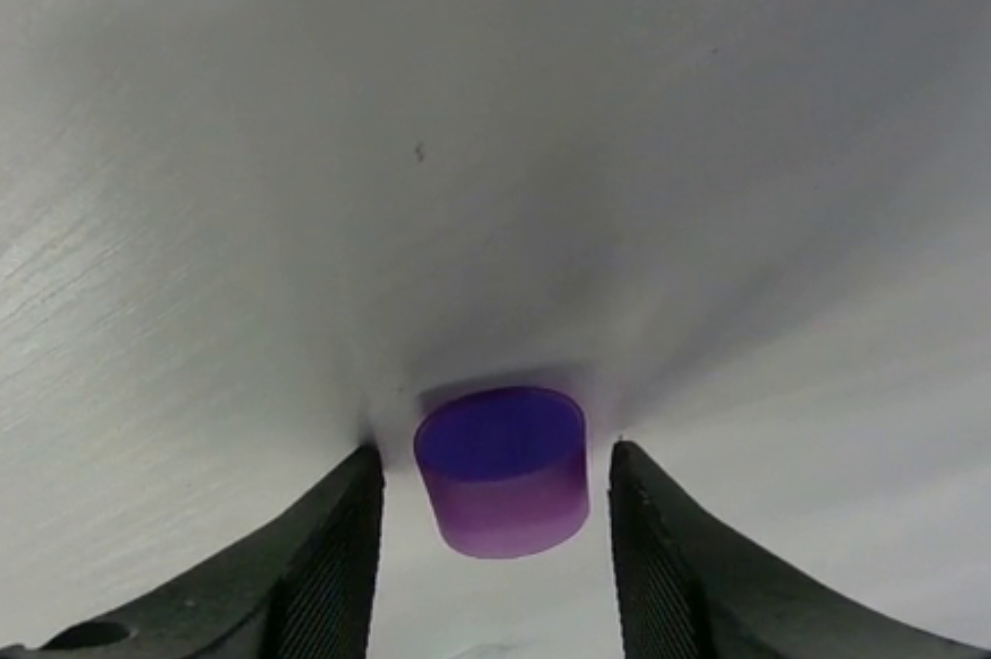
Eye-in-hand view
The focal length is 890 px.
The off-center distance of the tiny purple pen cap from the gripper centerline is 0.2 centimetres right.
